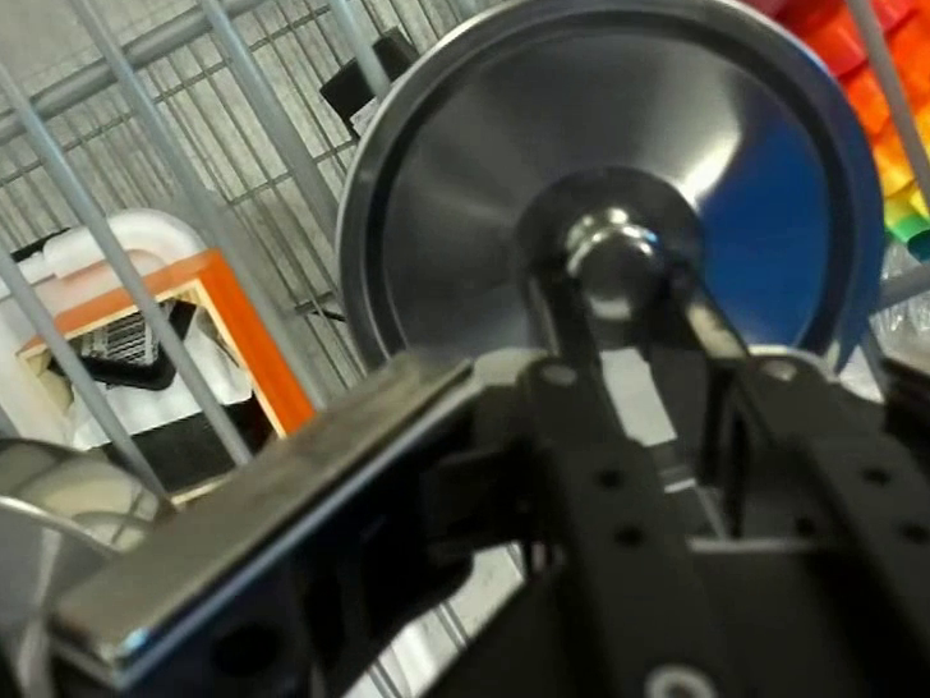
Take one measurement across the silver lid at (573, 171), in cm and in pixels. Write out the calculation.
Actual size ≈ 10.0 cm
Edge pixels: (352, 174), (874, 167)
Size in pixels = √((874 - 352)² + (174 - 167)²) = 522 px
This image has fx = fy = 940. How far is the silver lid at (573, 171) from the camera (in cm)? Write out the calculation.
Depth = focal length · actual size / size in pixels = 940 · 10.0 / 522 = 18.0 cm
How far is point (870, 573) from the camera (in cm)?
8.6
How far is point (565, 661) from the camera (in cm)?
8.4
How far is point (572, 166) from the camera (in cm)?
18.0
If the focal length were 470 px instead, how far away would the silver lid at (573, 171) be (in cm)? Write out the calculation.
Depth = focal length · actual size / size in pixels = 470 · 10.0 / 522 = 9.0 cm
